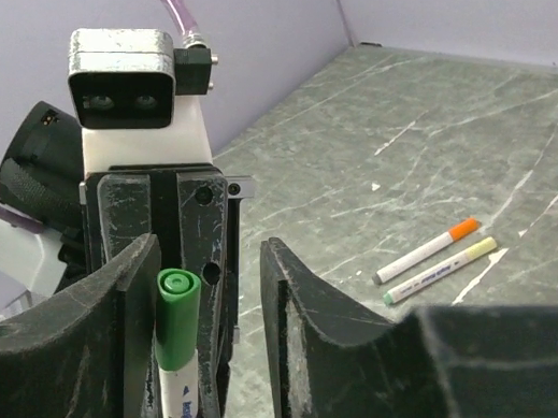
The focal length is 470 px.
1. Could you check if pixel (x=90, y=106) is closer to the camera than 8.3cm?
no
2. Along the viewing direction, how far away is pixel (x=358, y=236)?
56.8cm
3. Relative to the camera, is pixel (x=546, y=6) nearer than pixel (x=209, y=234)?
no
